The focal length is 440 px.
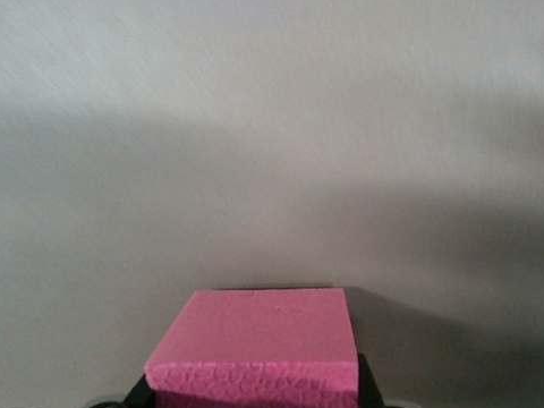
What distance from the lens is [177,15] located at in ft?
0.57

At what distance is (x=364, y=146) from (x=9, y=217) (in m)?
0.15

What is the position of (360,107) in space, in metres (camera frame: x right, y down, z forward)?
(0.035, -0.038, 0.171)

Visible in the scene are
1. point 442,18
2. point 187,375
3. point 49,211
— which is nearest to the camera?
point 187,375

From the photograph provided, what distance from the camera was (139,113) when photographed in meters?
0.18

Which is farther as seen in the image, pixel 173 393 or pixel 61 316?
pixel 61 316

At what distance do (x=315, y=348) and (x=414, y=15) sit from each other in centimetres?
12.6

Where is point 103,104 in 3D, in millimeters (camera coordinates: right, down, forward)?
(-68, -40, 181)

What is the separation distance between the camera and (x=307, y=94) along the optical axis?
17.2 cm

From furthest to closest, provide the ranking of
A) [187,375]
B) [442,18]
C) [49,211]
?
[49,211] > [442,18] > [187,375]

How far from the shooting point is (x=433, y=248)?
17.5cm

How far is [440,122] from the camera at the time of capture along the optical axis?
16.8cm

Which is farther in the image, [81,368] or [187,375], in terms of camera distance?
[81,368]

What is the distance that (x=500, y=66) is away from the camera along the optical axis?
16.3 cm

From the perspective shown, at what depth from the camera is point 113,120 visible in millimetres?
182

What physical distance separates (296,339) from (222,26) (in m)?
0.12

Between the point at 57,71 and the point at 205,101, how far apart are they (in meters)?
0.06

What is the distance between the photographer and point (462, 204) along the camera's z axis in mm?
172

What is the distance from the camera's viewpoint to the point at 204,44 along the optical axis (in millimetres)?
174

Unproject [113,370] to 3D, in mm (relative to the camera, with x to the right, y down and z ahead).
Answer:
(-71, 75, 198)

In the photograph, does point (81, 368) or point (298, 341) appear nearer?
point (298, 341)

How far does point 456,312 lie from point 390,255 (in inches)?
1.46

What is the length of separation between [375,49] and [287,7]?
0.04 metres
